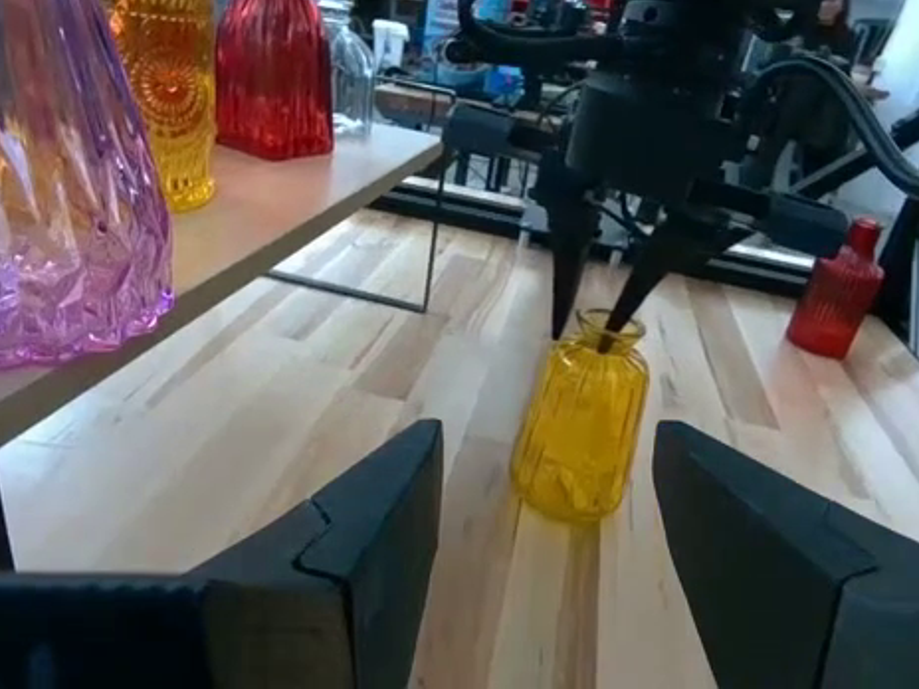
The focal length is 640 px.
Straight-line range from the fingertips to the red fluted vase seen at (x=272, y=44): 12.3 inches.
In its own frame, the gripper should go toward the pink vase seen at (x=8, y=171) by 4.6 inches to the left and 1.7 inches up.
In the pointing direction, the distance still to close between the jaws and the pink vase seen at (x=8, y=171) is 1.7 inches.
